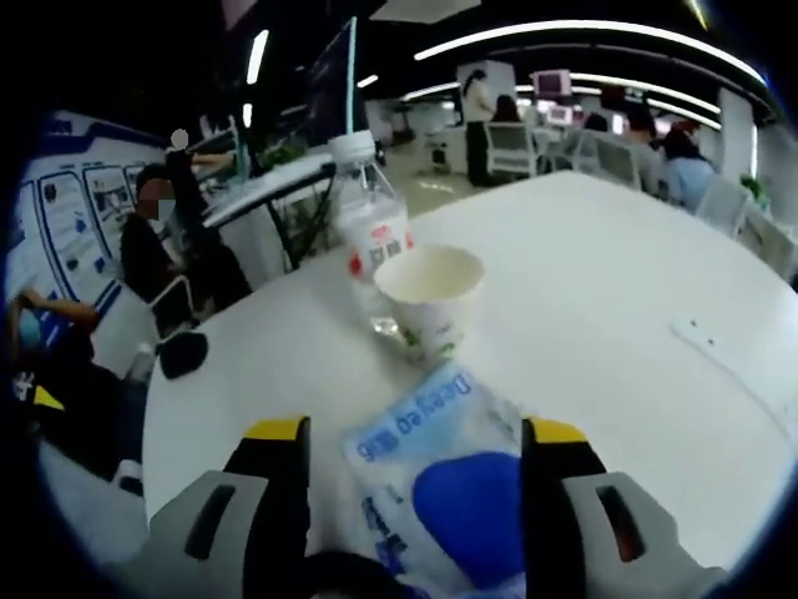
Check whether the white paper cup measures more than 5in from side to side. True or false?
false

